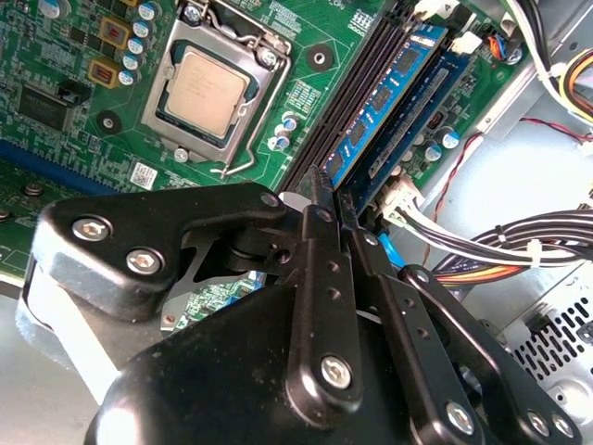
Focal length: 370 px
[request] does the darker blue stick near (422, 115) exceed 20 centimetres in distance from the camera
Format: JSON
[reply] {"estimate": false}
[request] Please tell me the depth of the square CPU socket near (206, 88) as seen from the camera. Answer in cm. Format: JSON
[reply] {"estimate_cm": 16.3}
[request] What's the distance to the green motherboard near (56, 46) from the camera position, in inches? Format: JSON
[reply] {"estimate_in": 6.2}
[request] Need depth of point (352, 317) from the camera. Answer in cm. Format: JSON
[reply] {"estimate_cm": 8.2}
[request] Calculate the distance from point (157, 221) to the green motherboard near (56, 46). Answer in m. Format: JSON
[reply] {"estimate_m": 0.127}
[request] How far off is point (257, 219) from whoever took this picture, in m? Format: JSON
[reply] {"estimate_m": 0.108}
